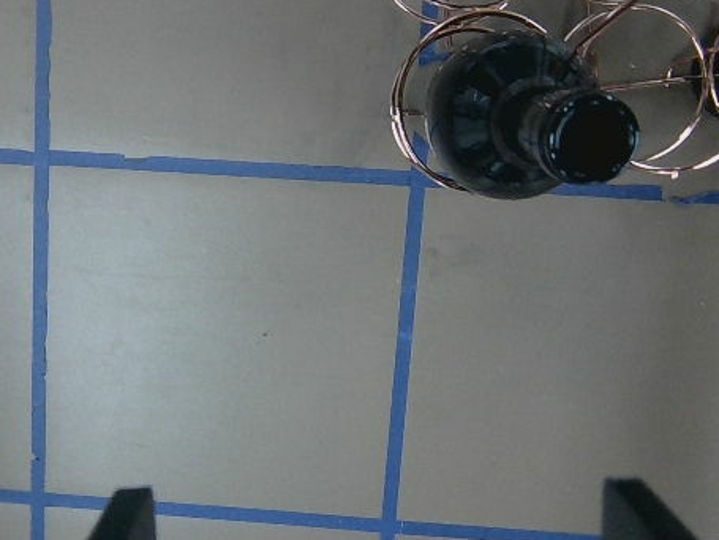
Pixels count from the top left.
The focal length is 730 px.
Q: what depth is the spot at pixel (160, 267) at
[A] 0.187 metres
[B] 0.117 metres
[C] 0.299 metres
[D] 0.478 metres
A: [D] 0.478 metres
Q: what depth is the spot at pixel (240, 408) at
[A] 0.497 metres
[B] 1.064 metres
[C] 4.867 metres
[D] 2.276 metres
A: [A] 0.497 metres
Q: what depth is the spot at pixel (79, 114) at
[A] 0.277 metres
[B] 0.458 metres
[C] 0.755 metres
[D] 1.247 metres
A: [B] 0.458 metres
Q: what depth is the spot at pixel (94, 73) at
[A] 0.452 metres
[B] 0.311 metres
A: [A] 0.452 metres
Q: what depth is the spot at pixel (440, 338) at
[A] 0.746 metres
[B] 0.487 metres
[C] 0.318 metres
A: [B] 0.487 metres
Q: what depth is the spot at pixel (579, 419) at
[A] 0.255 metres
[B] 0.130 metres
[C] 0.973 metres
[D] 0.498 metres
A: [D] 0.498 metres
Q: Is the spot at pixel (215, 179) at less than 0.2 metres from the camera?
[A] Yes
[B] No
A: [B] No
